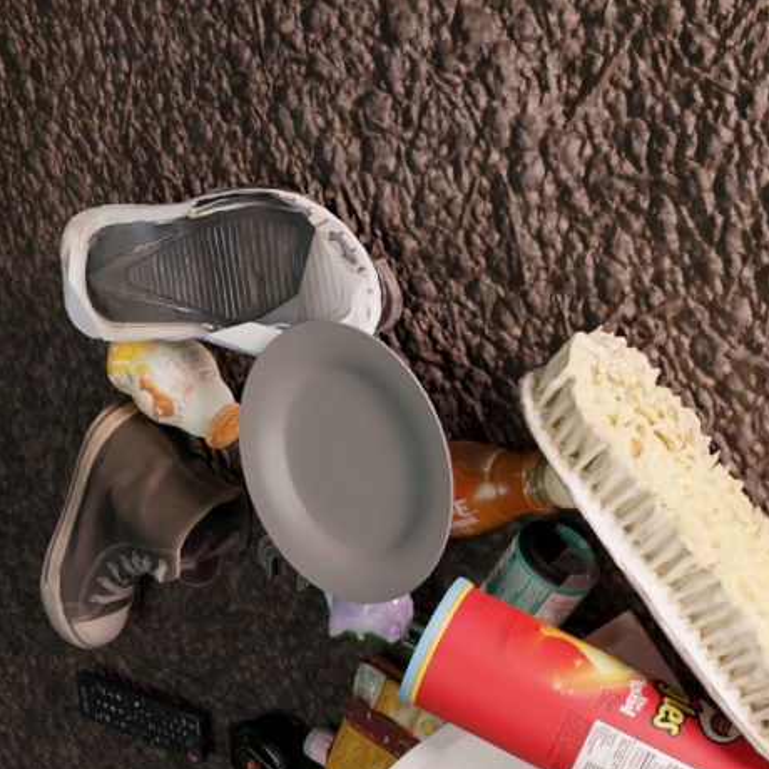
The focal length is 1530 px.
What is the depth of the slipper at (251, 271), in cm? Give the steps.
Opposite edges: (66, 311), (387, 273)
Physical size parallel to the image plane ~ 21.1 cm
Apparent size = sqrt((387 - 66)**2 + (311 - 273)**2) = 323 px
Distance from the camera = focal length * physical size / apparent size = 1530 * 21.1 / 323 = 99.9 cm
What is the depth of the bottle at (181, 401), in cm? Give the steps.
Opposite edges: (108, 349), (239, 411)
Physical size parallel to the image plane ~ 10.2 cm
Apparent size = sqrt((239 - 108)**2 + (411 - 349)**2) = 145 px
Distance from the camera = focal length * physical size / apparent size = 1530 * 10.2 / 145 = 107.6 cm
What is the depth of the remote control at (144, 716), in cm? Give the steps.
Opposite edges: (76, 685), (212, 742)
Physical size parallel to the image plane ~ 12.4 cm
Apparent size = sqrt((212 - 76)**2 + (742 - 685)**2) = 147 px
Distance from the camera = focal length * physical size / apparent size = 1530 * 12.4 / 147 = 129.1 cm
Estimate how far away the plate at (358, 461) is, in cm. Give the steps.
Opposite edges: (348, 325), (349, 601)
Physical size parallel to the image plane ~ 17.0 cm
Apparent size = sqrt((349 - 348)**2 + (601 - 325)**2) = 276 px
Distance from the camera = focal length * physical size / apparent size = 1530 * 17.0 / 276 = 94.2 cm
